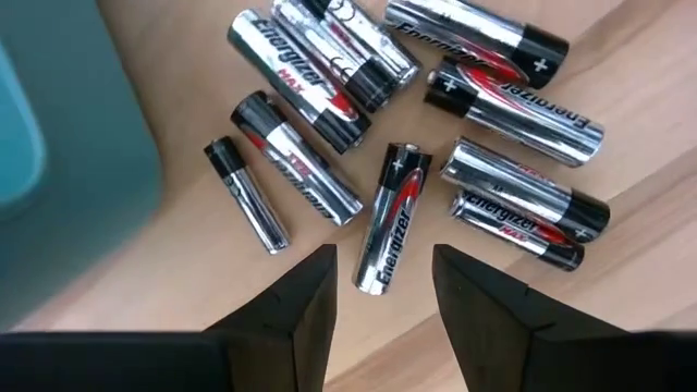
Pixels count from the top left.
In gripper coordinates, the offset from the fingertips to the thin dark battery at pixel 536,237 is 4.7 cm right, 0.7 cm up and 0.2 cm forward.
In this camera frame, the fingers aim at the silvery battery at pixel 494,178 once they move up.
The silvery battery at pixel 494,178 has a depth from the camera of 10.3 cm.
